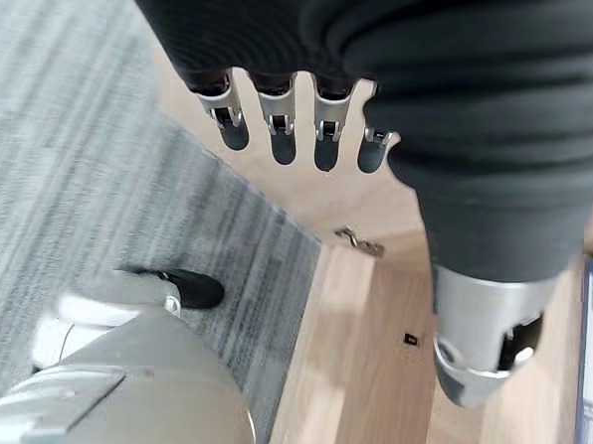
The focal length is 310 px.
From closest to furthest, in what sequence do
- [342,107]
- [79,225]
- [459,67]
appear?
[459,67]
[342,107]
[79,225]

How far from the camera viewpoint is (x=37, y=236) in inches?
20.32

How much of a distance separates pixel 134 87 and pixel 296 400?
663mm

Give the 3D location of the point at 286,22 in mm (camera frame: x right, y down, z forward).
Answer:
(-2, -39, 64)

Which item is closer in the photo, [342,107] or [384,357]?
[342,107]

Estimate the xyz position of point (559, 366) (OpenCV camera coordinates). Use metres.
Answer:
(0.256, 0.141, 0.289)

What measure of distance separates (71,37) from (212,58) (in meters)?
0.690

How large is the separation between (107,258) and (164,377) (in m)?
0.442

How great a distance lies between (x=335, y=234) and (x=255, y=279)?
19.3cm

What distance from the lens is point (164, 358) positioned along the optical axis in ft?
0.703

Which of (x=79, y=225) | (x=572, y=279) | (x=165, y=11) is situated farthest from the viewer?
(x=79, y=225)

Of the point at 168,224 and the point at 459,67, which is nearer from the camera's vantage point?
the point at 459,67

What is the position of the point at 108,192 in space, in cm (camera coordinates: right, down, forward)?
(-33.0, -5.2, 56.6)

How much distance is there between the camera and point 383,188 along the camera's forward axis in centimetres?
39.1

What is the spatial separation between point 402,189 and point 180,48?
0.329 meters

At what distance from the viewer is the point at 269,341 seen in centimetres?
63.5

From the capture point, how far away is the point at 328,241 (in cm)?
64.9

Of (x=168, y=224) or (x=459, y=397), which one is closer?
(x=459, y=397)

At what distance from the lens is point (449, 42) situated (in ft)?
0.149

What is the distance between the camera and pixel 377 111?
0.062 m

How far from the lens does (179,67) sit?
0.313 feet

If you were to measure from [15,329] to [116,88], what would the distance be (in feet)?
1.444

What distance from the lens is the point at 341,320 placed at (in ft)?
2.054
